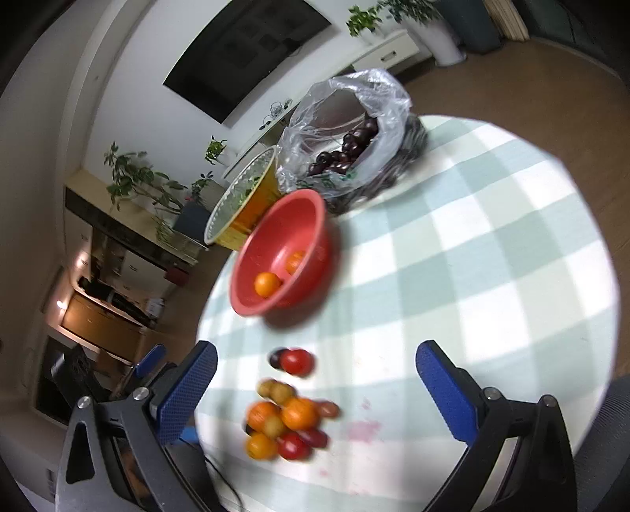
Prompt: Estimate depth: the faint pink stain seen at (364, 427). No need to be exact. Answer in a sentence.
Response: The depth is 7 in.

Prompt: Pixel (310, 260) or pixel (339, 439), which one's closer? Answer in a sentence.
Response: Pixel (339, 439) is nearer the lens.

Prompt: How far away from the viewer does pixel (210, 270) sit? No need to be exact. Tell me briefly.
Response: Roughly 93 in.

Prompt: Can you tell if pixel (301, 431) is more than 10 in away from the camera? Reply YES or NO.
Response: NO

